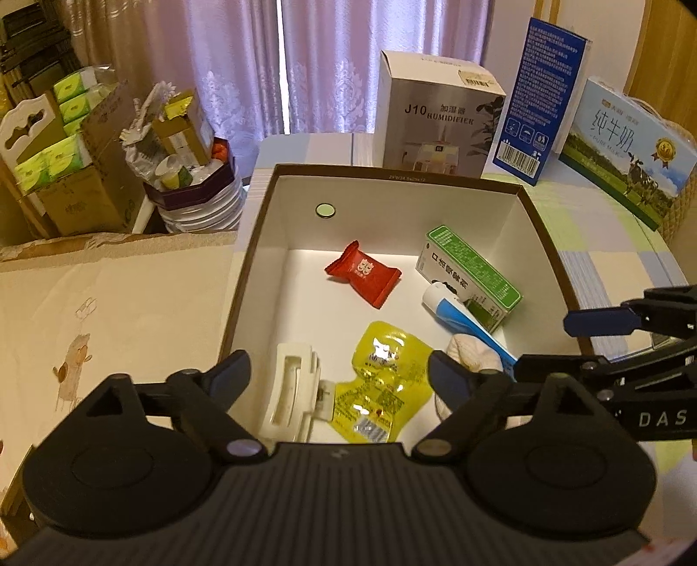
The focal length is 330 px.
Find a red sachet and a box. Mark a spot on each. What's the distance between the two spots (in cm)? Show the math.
Red sachet: pixel (373, 280), depth ~ 32.5 cm
Box: pixel (446, 260), depth ~ 30.4 cm
Difference across the image ~ 7.2 cm
Depth difference = 32.5 - 30.4 = 2.1 cm
Distance = sqrt(difference across the image**2 + depth difference**2) = sqrt(7.2**2 + 2.1**2) = 7.5 cm
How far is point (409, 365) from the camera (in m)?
0.261
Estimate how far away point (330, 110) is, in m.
1.309
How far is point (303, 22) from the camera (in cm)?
98.3
